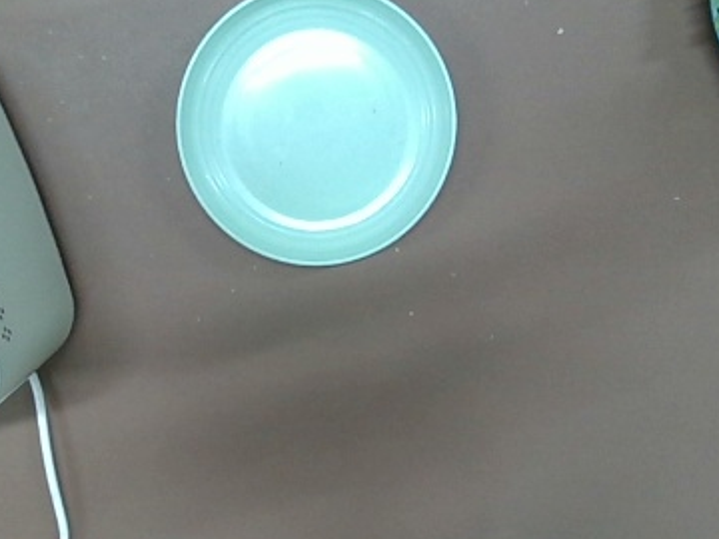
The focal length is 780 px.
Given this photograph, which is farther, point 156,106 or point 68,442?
point 68,442

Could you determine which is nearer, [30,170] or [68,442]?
[30,170]

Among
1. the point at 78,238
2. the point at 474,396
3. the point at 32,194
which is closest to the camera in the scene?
the point at 32,194

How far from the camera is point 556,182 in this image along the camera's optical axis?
23.58 inches

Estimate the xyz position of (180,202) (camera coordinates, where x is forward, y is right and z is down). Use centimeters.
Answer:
(57.8, -13.5, -5.0)

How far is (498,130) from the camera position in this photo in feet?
1.928

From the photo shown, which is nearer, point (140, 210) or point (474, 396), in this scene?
point (140, 210)

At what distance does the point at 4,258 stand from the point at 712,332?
52.8 centimetres

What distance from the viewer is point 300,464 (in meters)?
0.627

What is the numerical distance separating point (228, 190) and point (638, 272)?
32.2 cm

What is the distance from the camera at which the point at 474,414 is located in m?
0.630

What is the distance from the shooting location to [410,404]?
624 mm

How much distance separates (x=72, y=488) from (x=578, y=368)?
42.1cm

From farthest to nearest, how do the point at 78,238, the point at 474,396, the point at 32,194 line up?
the point at 474,396
the point at 78,238
the point at 32,194

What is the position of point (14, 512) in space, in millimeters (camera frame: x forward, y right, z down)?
(615, -285, 201)

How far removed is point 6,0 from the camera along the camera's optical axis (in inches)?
21.29

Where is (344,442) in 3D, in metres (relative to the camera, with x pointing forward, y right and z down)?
(0.626, -0.013, 0.140)

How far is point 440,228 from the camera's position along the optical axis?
1.964ft

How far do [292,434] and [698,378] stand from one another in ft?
1.076

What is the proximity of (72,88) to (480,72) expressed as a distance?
0.984 ft

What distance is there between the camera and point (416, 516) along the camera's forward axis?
643 mm

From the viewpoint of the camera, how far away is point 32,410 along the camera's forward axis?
1.967ft

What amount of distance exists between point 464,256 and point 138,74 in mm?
280
